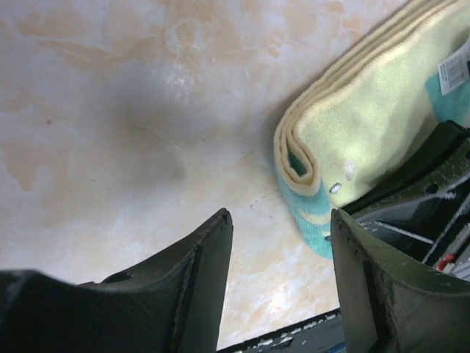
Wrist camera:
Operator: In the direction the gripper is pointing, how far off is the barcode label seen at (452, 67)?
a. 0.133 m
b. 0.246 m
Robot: a
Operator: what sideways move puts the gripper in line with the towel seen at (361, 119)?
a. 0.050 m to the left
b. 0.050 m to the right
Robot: b
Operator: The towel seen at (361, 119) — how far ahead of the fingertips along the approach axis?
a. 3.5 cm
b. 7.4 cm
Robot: b
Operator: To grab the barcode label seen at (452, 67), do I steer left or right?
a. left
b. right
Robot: b
